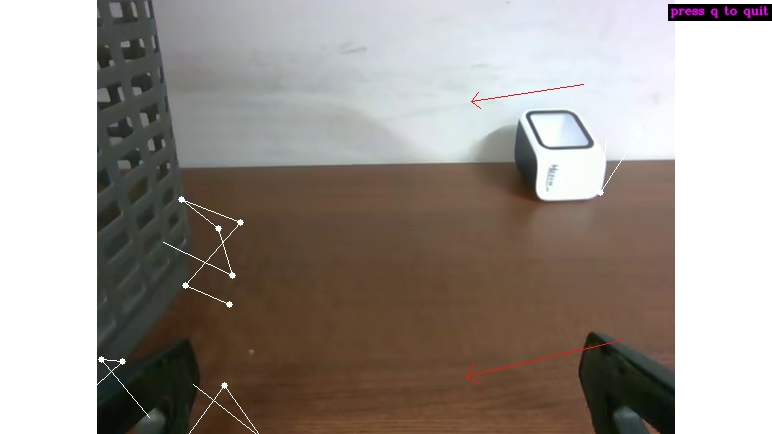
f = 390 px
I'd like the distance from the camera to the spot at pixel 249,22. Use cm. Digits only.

53.2

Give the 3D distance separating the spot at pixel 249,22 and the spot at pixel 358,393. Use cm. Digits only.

49.5

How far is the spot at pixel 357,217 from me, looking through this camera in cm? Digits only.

48.8

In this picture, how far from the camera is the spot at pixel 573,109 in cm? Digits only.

58.5

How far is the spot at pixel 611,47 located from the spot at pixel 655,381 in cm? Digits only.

60.7

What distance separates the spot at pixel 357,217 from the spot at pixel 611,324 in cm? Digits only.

29.3

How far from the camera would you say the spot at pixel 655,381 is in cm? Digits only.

6.9

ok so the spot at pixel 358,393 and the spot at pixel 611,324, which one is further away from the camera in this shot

spot at pixel 611,324

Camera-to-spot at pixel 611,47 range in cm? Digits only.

54.2

